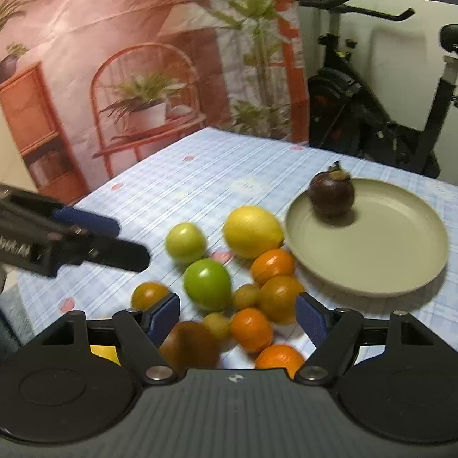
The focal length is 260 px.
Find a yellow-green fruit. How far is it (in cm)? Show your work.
Position in the image: (185, 241)
Endpoints: (168, 254), (201, 232)
Apparent span = √((201 − 168)² + (254 − 232)²) = 40 px
Real span ≈ 4.3 cm
Depth = focal length × real span / apparent span = 260 × 4.3 / 40 = 27.9 cm
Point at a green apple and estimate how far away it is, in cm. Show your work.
Position in the image: (206, 284)
Endpoints: (183, 288), (232, 283)
Apparent span = √((232 − 183)² + (288 − 283)²) = 49 px
Real span ≈ 4.5 cm
Depth = focal length × real span / apparent span = 260 × 4.5 / 49 = 23.9 cm
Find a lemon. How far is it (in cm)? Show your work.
Position in the image: (252, 231)
Endpoints: (227, 244), (276, 218)
Apparent span = √((276 − 227)² + (244 − 218)²) = 55 px
Real span ≈ 5.7 cm
Depth = focal length × real span / apparent span = 260 × 5.7 / 55 = 26.9 cm
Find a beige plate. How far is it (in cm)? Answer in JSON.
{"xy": [396, 239], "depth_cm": 25.8}
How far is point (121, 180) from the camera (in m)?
0.498
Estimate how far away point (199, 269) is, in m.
0.229
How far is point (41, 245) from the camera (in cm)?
9.4
